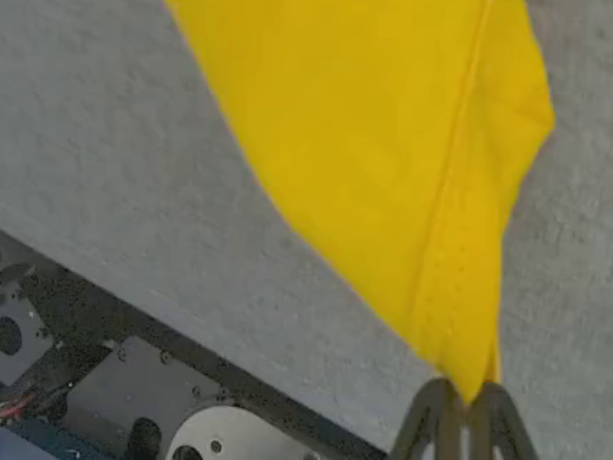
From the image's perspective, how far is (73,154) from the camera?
6.87 inches

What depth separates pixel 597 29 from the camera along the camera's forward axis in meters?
0.106

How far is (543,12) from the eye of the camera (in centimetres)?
11.0

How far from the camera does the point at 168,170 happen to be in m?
0.164

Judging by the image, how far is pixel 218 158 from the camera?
156 mm

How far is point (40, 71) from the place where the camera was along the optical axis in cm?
16.5

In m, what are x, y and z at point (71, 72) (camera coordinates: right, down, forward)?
(-0.047, -0.032, 0.161)

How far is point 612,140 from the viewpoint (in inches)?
4.20

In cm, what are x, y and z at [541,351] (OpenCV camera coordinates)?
(4.3, 2.2, 12.2)

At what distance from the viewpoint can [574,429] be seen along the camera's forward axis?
12.4 centimetres

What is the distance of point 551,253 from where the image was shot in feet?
0.378
